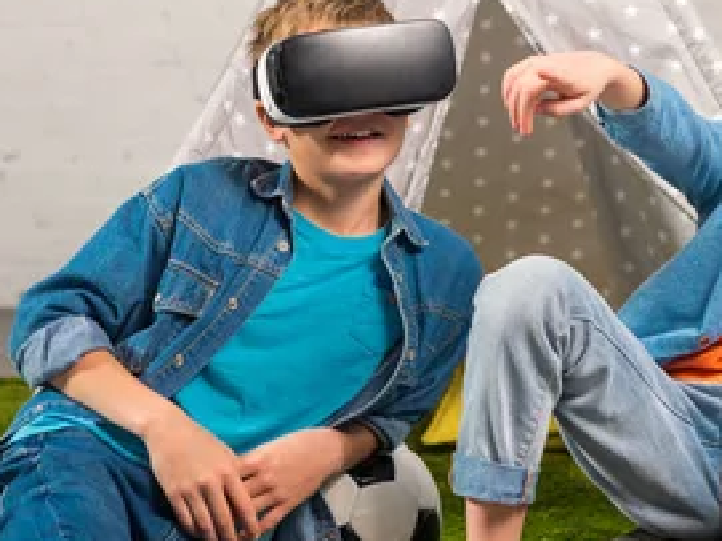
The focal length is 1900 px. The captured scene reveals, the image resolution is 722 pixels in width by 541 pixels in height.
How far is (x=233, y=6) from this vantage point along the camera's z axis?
5.41 meters

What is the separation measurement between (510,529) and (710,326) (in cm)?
37

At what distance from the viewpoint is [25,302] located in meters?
2.03

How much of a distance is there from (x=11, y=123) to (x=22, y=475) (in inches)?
141

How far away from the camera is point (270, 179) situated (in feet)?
6.96

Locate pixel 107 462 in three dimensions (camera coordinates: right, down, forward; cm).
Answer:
(-26, 20, 195)

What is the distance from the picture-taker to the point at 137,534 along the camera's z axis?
6.39ft

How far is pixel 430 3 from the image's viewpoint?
9.59ft

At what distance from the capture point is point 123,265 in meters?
2.05

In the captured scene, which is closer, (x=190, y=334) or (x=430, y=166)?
(x=190, y=334)

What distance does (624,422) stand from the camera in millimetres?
1934

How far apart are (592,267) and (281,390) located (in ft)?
4.77

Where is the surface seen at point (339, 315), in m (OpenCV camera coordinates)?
(-0.02, 0.05, 2.09)

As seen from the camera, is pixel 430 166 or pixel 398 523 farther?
pixel 430 166

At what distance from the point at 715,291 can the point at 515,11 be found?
0.94 m

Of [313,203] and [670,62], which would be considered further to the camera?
[670,62]

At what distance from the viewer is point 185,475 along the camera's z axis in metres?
1.90

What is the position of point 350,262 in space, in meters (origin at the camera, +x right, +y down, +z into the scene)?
(-0.01, -0.01, 2.11)

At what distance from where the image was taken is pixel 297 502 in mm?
2006

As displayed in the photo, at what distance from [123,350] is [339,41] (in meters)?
0.41

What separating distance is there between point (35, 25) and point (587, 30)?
2.77 metres
